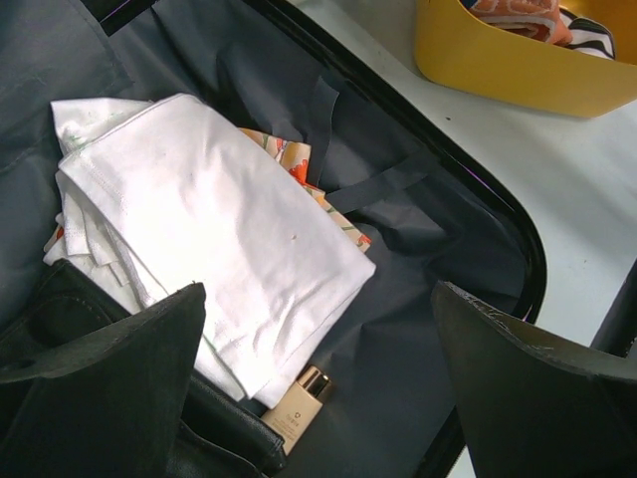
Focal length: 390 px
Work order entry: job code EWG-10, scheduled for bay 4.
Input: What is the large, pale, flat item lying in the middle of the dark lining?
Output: It is a folded white cloth.
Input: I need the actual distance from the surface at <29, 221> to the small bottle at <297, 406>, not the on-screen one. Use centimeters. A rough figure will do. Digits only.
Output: 28
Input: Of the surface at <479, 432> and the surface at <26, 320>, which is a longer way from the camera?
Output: surface at <26, 320>
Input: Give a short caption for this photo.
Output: Items packed in an open dark case
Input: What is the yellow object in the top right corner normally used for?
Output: Holding or storing things
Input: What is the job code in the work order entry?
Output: The job code is EWG-10.
